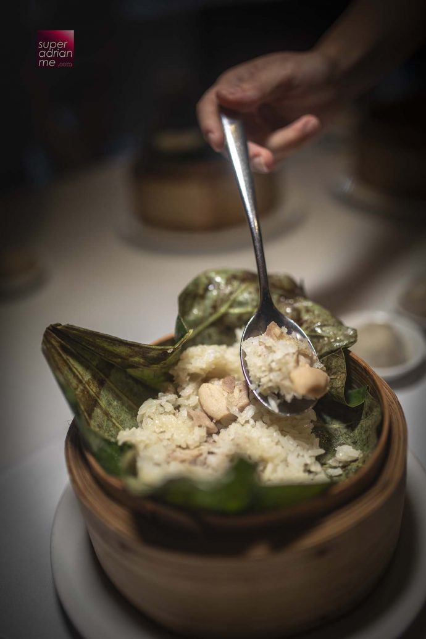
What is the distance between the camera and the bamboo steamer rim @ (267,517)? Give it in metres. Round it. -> It's roughly 0.36 m from the lens.
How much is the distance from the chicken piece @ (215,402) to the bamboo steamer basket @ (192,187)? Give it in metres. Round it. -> Approximately 0.42 m.
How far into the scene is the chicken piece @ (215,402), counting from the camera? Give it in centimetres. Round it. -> Roughly 45 cm from the viewpoint.
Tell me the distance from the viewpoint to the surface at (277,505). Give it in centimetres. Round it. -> About 37 cm from the camera.
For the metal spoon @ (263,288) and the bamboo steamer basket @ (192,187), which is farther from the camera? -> The bamboo steamer basket is further away.
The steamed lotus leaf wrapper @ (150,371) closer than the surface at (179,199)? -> Yes.
